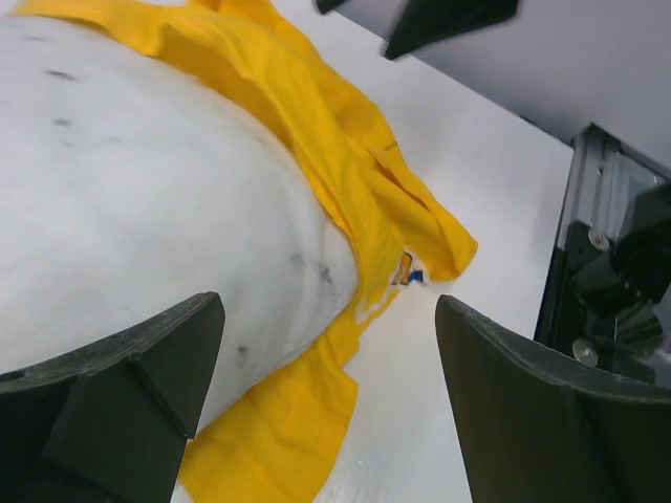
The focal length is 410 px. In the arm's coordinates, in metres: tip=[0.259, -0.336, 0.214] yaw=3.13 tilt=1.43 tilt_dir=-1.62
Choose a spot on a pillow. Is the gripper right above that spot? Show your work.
Pillow: pixel (136, 189)
Going straight down, the gripper lands at: (267, 400)
Offset right in the image ~ -0.085 m
Offset up in the image ~ 0.061 m
Image right, in the arm's axes = (cos(yaw), sin(yaw)) = (cos(3.13), sin(3.13)) = (-1.000, 0.012)
Image up, in the arm's axes = (-sin(yaw), cos(yaw)) = (-0.012, -1.000)
Move = offset right * image right + offset up * image up = -0.085 * (-1.000, 0.012) + 0.061 * (-0.012, -1.000) = (0.084, -0.062) m
Goal = tip + move = (0.259, -0.336) + (0.084, -0.062) = (0.343, -0.398) m
Length of the move = sqrt(0.084**2 + (-0.062)**2) = 0.104 m
Lined up (within 0.02 m)? 0.104 >= 0.02, so no
